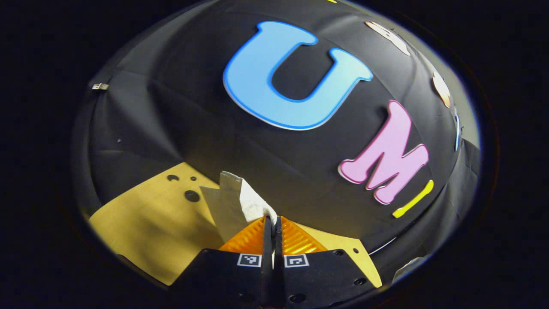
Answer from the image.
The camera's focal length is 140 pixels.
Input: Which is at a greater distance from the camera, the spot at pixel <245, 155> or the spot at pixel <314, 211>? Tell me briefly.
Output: The farther one is the spot at pixel <314, 211>.
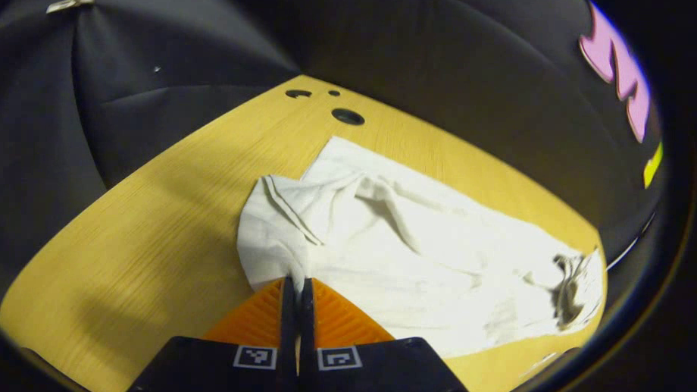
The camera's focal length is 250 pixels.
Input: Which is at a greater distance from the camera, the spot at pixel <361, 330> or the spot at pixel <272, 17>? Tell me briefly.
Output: The farther one is the spot at pixel <272, 17>.
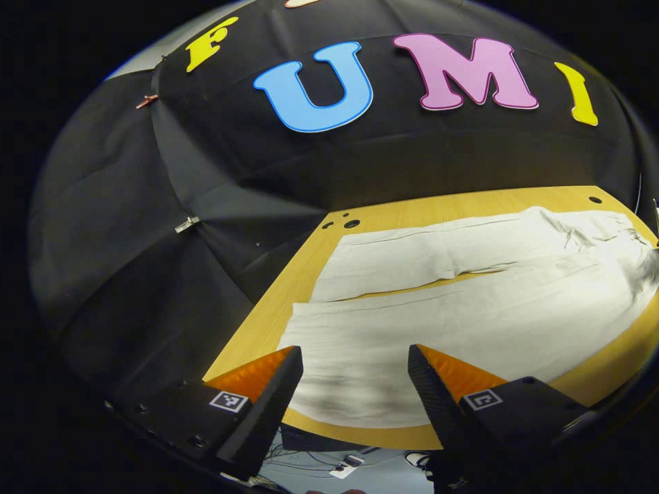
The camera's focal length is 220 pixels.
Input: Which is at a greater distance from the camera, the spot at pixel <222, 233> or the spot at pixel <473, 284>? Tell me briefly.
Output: The farther one is the spot at pixel <222, 233>.
